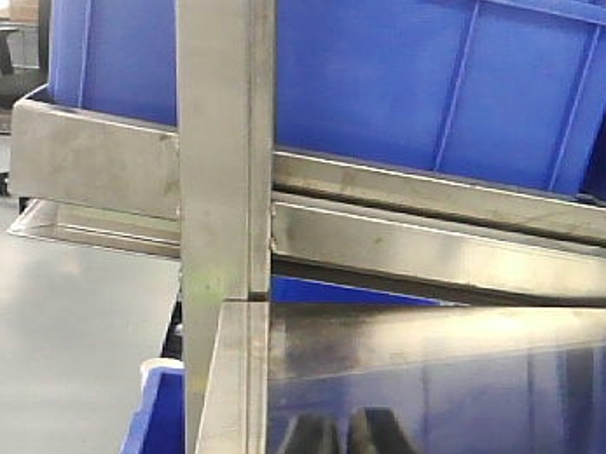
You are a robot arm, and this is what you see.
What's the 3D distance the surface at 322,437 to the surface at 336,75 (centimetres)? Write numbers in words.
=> sixty-one centimetres
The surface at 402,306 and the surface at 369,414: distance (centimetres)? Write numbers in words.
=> fifty centimetres
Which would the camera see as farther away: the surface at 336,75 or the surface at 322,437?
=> the surface at 336,75
